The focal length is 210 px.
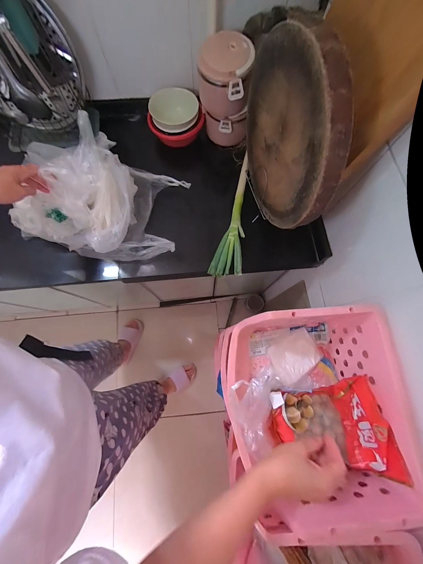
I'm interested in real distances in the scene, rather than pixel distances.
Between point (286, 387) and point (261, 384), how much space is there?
0.06 metres

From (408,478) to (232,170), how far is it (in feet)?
2.75

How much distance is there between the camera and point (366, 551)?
37.4 centimetres

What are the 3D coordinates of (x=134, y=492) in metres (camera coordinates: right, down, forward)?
(-0.329, 0.902, 0.916)

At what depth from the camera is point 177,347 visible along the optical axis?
2.04m

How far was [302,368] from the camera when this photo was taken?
57.0 centimetres

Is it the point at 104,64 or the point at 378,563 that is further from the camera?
the point at 104,64

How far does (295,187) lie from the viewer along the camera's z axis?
1.449ft

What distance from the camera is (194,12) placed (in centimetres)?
56.6

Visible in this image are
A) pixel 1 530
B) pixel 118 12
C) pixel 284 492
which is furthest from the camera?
pixel 118 12

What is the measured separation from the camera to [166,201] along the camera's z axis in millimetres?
741

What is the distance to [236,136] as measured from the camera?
27.39 inches

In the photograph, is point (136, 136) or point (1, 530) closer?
point (1, 530)

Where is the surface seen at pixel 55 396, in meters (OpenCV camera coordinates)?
(-0.210, 0.154, 0.287)

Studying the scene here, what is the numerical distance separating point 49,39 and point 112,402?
905mm

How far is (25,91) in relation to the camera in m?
0.50

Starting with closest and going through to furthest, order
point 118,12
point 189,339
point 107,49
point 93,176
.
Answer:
point 93,176 < point 118,12 < point 107,49 < point 189,339

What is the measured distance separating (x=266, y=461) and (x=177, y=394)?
3.066 ft

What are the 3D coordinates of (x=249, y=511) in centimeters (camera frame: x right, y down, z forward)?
(5.1, 31.2, 29.1)

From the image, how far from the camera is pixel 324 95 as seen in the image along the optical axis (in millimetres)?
305

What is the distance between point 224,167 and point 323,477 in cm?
80.3

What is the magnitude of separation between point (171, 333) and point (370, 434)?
179.1cm

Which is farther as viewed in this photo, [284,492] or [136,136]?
[136,136]
